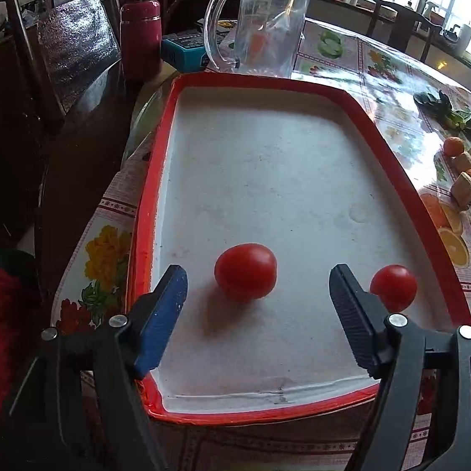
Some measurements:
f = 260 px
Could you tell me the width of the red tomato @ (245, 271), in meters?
I'd say 0.034 m.
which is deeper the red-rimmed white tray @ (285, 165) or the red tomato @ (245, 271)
It would be the red-rimmed white tray.
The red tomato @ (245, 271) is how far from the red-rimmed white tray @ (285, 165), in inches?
Straight line: 4.7 in.
